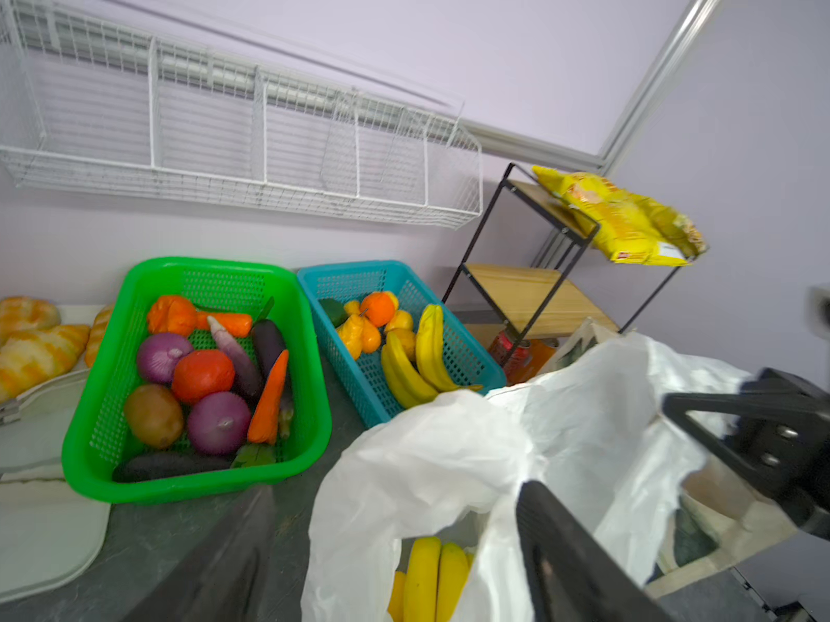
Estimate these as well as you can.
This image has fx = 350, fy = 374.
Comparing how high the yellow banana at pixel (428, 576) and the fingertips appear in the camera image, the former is lower.
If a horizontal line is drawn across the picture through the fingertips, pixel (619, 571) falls below it.
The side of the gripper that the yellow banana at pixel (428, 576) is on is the right.
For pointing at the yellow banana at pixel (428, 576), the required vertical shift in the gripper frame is down.
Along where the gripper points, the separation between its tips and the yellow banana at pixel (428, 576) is 14.7 cm.
